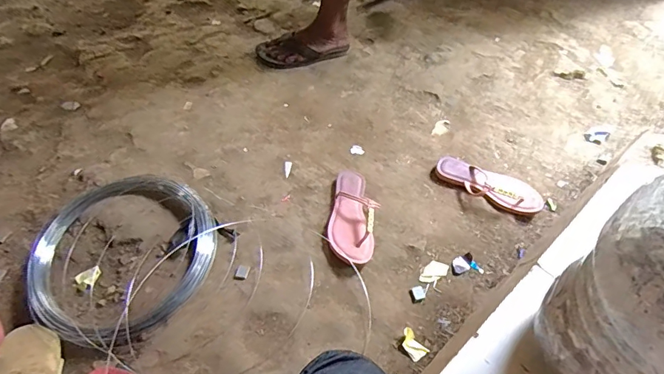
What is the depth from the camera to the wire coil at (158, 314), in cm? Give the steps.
Opposite edges: (26, 261), (213, 261)
Physical span across the line of sight ≈ 35.3 cm
Span in pixels = 213 − 26 = 187 px
Focal length ≈ 440 px
Depth = focal length × physical span / span in pixels = 440 × 35.3 / 187 = 83.1 cm
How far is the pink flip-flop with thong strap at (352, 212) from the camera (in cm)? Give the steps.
Opposite edges: (360, 174), (348, 263)
Physical span across the line of sight ≈ 18.2 cm
Span in pixels = √((360 − 348)² + (263 − 174)²) = 90 px
Depth = focal length × physical span / span in pixels = 440 × 18.2 / 90 = 89.0 cm
